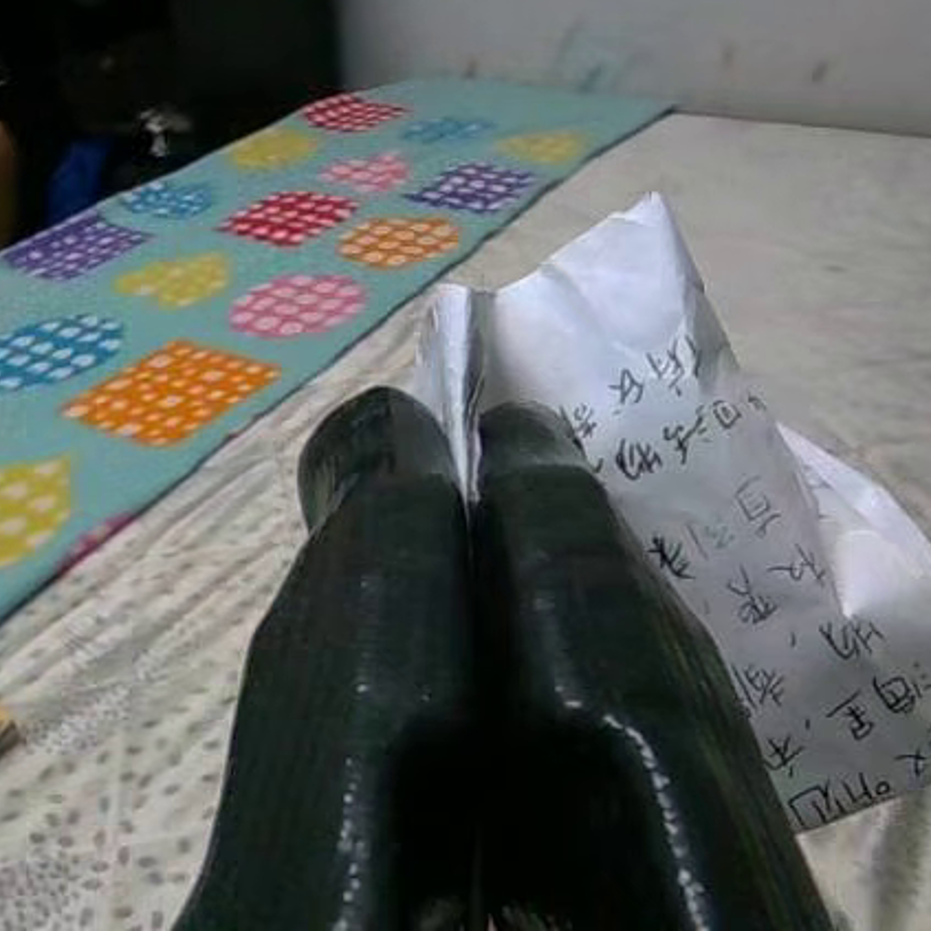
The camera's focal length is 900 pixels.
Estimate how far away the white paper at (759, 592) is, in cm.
10.3
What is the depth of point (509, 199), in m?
0.995
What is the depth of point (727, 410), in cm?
10.7
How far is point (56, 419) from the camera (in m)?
0.699
